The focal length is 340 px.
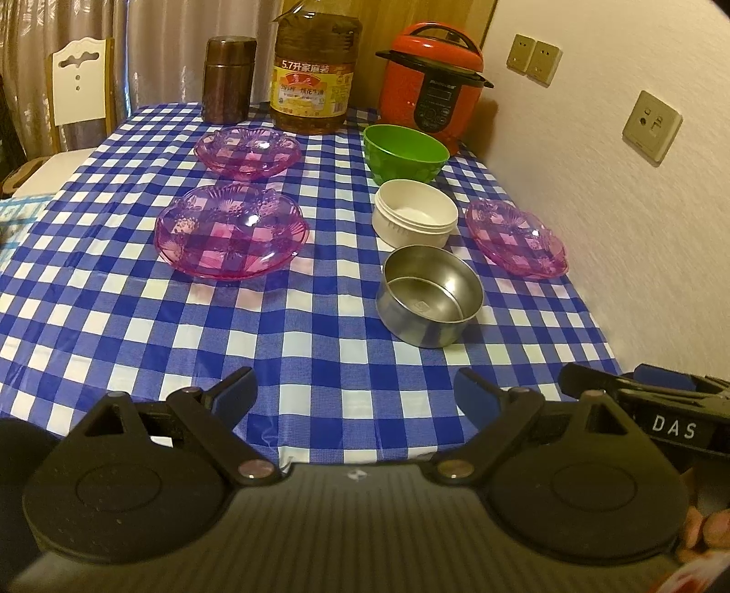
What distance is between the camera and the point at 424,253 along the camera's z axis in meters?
0.387

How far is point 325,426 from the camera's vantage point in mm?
267

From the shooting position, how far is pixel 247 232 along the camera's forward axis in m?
0.420

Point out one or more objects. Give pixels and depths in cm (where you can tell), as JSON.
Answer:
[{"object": "large oil bottle", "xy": [313, 69], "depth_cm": 54.4}, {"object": "brown canister", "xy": [228, 78], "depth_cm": 57.7}, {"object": "white chair", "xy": [80, 87]}, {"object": "red pressure cooker", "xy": [434, 82], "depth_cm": 55.7}, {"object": "green bowl", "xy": [405, 153]}, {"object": "wall", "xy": [608, 221], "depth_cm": 40.6}]

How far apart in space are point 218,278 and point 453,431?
0.910 feet

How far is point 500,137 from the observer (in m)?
0.672

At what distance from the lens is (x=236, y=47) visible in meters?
0.535

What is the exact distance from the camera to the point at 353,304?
366mm

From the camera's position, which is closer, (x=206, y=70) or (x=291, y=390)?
(x=291, y=390)

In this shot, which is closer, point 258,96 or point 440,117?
point 440,117

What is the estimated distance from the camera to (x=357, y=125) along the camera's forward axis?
2.440ft

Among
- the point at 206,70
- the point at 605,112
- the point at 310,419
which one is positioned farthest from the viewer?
the point at 206,70

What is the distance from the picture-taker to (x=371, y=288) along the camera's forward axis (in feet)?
1.278

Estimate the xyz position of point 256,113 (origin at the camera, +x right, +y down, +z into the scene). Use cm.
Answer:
(-23.9, -41.9, 71.3)

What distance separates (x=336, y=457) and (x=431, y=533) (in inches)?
9.02

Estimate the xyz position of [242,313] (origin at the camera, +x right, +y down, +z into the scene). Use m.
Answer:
(-0.116, 0.025, 0.334)

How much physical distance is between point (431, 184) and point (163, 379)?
0.536 metres

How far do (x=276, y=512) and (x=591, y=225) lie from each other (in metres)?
0.572
